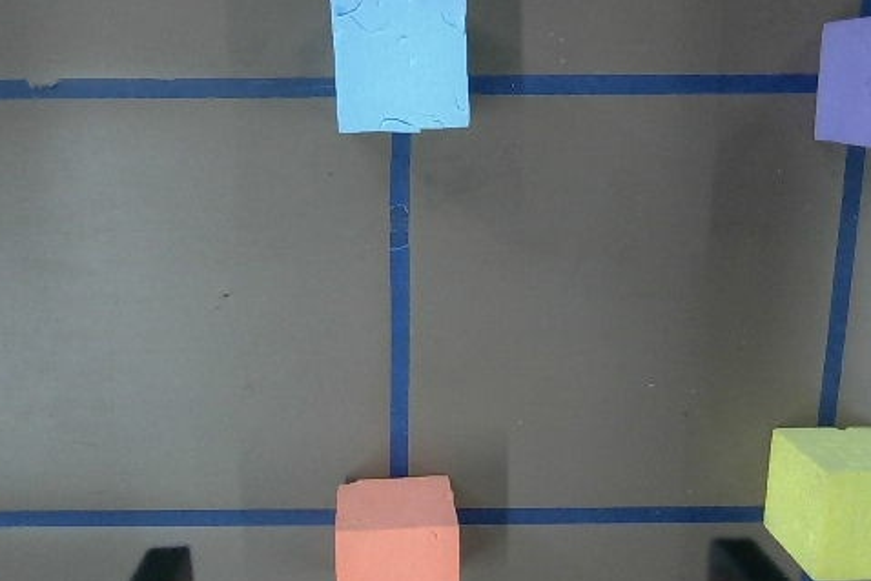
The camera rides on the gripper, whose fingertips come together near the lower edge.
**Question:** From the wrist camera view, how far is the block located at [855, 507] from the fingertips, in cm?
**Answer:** 34.6 centimetres

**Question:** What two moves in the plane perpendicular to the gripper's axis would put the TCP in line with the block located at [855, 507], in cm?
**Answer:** 22.2 centimetres right, 9.0 centimetres down

